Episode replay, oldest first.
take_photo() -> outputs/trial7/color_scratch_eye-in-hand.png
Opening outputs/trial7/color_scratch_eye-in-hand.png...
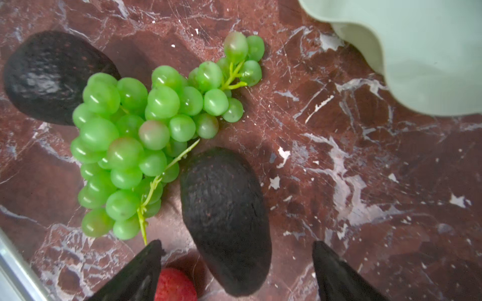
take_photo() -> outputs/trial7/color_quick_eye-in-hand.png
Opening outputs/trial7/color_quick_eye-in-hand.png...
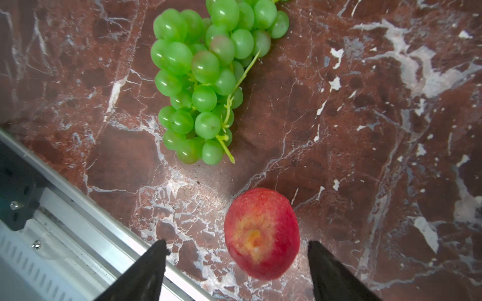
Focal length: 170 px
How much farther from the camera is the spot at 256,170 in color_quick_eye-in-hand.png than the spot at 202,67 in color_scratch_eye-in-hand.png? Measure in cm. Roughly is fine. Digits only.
4
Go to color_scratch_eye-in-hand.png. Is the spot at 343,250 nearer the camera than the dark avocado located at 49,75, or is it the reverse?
dark avocado located at 49,75
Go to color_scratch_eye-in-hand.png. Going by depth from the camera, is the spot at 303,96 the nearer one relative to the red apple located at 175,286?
No
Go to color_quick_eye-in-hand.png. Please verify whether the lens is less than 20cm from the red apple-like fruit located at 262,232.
Yes
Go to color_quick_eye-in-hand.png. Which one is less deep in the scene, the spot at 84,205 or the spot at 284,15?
spot at 284,15
